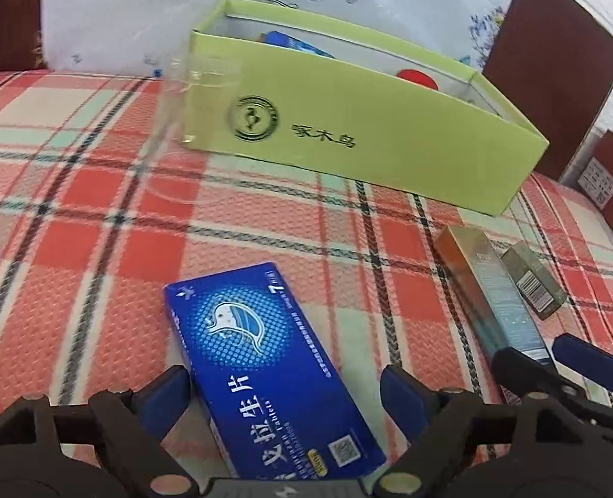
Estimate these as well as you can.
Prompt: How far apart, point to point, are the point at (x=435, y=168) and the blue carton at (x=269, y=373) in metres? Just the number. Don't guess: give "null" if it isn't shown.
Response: 0.211

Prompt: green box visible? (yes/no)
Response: Yes

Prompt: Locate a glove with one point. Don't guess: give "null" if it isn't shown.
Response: null

